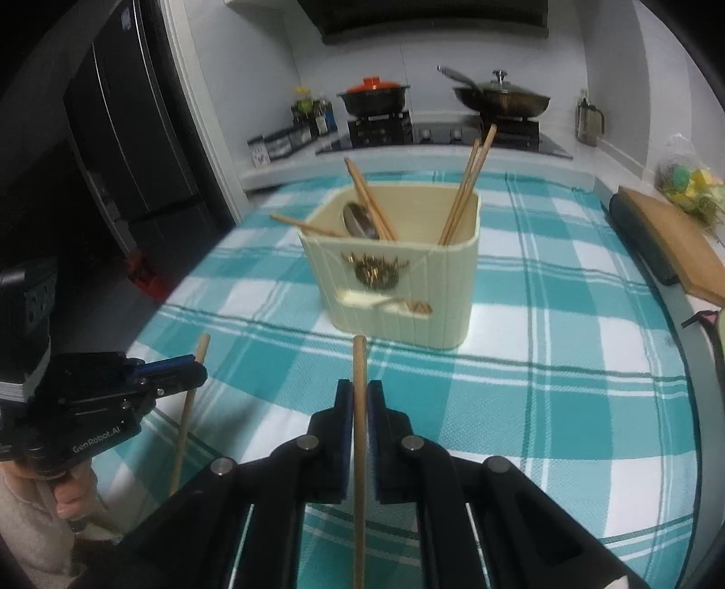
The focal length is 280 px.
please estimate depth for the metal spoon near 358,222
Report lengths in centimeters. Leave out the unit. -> 31
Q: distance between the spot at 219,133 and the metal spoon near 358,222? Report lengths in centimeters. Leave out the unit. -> 69
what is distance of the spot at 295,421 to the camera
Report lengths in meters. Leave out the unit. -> 0.25
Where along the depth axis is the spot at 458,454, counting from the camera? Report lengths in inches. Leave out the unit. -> 8
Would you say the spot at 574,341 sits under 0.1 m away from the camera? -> no
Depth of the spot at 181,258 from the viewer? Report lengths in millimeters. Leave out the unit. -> 1135
